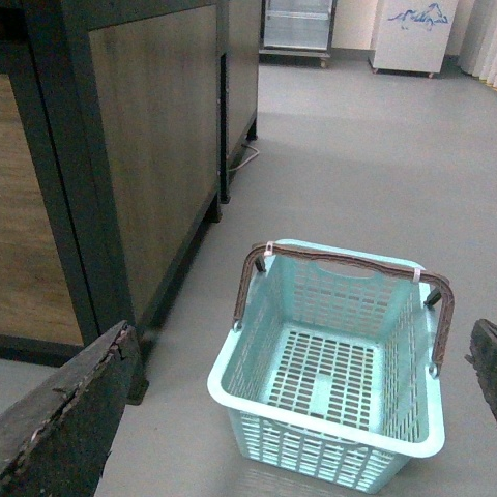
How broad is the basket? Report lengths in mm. Approximately 289 mm.
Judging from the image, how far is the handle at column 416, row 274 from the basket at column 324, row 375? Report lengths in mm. Approximately 306 mm.
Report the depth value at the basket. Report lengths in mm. Approximately 792 mm.
